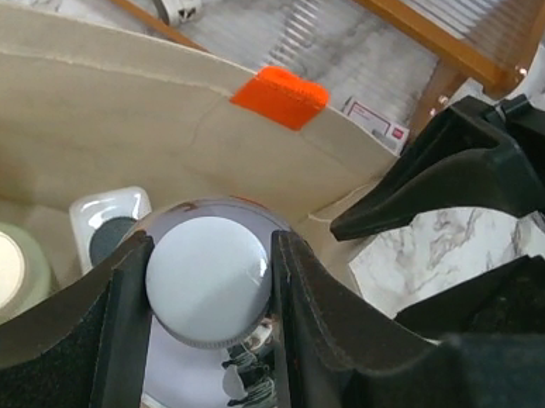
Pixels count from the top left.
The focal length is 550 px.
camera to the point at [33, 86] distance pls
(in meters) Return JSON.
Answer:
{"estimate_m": 0.279}
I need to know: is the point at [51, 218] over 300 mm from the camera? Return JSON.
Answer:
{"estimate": true}
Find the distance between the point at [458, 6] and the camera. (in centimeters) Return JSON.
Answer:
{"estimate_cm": 56.6}
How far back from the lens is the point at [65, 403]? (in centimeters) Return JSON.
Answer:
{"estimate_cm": 6.7}
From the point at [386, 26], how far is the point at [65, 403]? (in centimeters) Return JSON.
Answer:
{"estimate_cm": 60.3}
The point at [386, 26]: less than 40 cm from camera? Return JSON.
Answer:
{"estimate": false}
